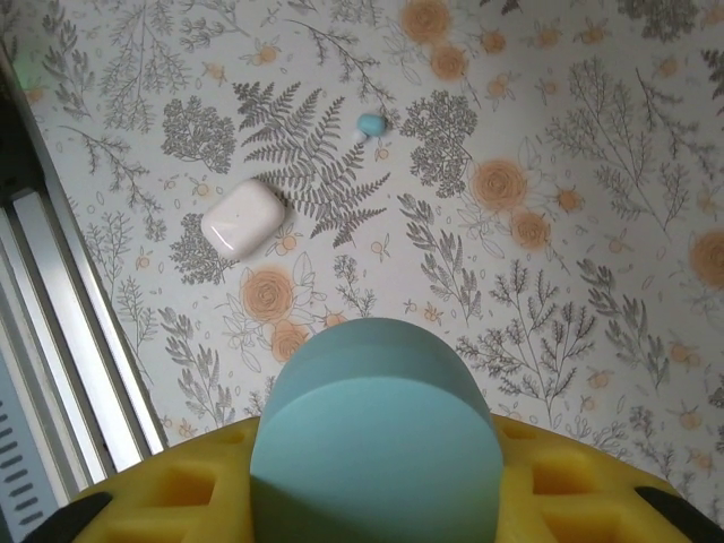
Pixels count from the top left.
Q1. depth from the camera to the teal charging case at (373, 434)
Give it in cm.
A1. 6.2 cm

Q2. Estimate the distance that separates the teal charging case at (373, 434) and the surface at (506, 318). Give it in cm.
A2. 28.5 cm

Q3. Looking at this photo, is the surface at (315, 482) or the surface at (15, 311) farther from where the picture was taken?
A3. the surface at (15, 311)

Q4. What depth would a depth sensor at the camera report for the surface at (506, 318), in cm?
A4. 32.7 cm

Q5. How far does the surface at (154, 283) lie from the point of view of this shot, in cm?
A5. 34.0 cm

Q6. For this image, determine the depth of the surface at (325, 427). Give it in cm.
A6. 6.2 cm

